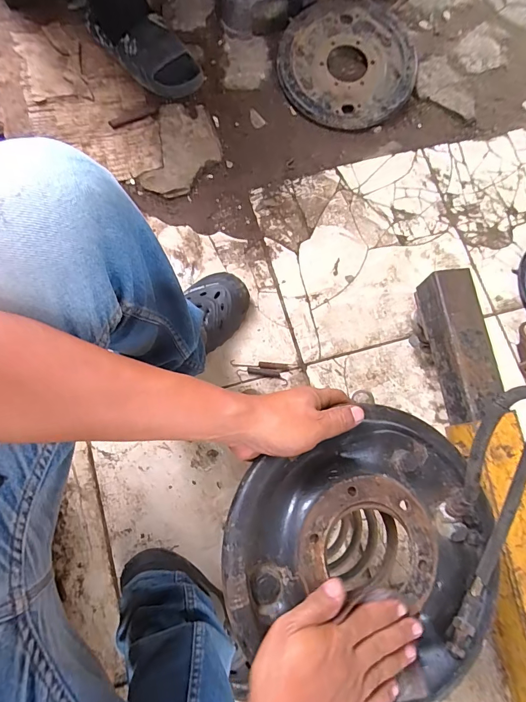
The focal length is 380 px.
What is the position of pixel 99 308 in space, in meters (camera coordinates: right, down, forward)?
(-0.127, -0.032, 0.295)

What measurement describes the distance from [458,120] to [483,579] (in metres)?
0.91

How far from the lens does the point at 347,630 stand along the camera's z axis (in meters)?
0.30

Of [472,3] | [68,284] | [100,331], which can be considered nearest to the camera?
[68,284]

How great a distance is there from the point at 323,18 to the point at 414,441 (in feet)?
3.10

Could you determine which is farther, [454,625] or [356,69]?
[356,69]

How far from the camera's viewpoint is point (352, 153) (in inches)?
33.50

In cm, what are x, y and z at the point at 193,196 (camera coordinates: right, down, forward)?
(-14.4, -31.6, 80.5)

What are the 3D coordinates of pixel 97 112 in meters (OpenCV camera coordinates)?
(-0.350, -0.497, 0.822)

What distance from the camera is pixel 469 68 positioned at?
0.89 metres

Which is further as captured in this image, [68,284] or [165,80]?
[165,80]

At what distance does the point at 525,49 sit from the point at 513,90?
13.2 cm

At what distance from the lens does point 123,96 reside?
0.82 metres

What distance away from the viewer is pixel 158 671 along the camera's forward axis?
1.301 feet

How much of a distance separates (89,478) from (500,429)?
64.3cm

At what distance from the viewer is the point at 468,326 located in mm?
575

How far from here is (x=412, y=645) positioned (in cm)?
32.8

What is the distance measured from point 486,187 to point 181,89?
26.59 inches

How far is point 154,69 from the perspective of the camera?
796mm

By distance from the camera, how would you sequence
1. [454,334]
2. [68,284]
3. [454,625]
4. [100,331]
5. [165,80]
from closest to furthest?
[68,284] < [100,331] < [454,625] < [454,334] < [165,80]

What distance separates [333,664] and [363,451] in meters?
0.18

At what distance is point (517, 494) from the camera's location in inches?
13.86

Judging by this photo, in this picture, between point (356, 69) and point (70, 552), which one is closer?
point (70, 552)
